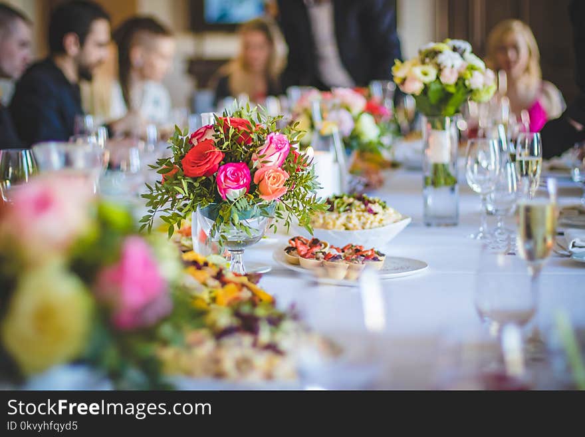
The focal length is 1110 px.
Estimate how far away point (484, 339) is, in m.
1.483
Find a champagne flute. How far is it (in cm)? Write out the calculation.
Location: (536, 237)
Opposite edges: (534, 350), (550, 179)
Size in the image = sqrt((550 - 534)^2 + (350 - 179)^2) = 172 px
Real size ≈ 22.8 cm
Depth = focal length * real size / size in the image = 1110 * 22.8 / 172 = 147.1 cm
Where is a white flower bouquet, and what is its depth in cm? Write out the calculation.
Location: (444, 78)
Opposite edges: (395, 78), (494, 78)
Size in the image = 494 - 395 = 99 px
Real size ≈ 22.5 cm
Depth = focal length * real size / size in the image = 1110 * 22.5 / 99 = 252.3 cm
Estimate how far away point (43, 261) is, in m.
1.243
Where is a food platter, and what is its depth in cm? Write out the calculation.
Location: (384, 273)
Opposite edges: (272, 258), (428, 267)
Size in the image = sqrt((428 - 272)^2 + (267 - 258)^2) = 156 px
Real size ≈ 27.2 cm
Depth = focal length * real size / size in the image = 1110 * 27.2 / 156 = 193.5 cm
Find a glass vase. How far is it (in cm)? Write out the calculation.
Location: (440, 171)
Opposite edges: (439, 116), (441, 225)
Size in the image = sqrt((441 - 439)^2 + (225 - 116)^2) = 109 px
Real size ≈ 24.4 cm
Depth = focal length * real size / size in the image = 1110 * 24.4 / 109 = 248.5 cm
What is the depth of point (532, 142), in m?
2.257
